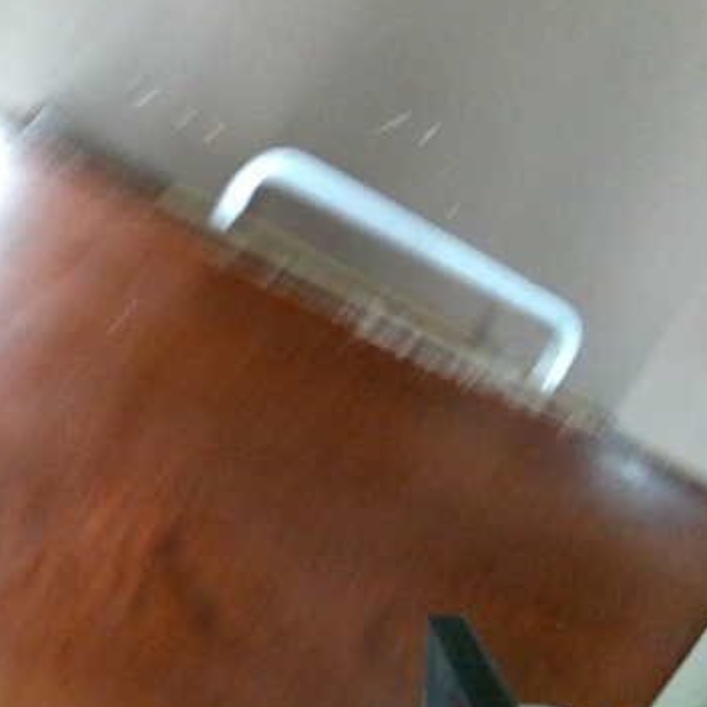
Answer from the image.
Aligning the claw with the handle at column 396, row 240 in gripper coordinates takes 10.3cm to the right and 10.5cm up.
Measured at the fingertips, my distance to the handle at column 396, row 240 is 34.5cm.
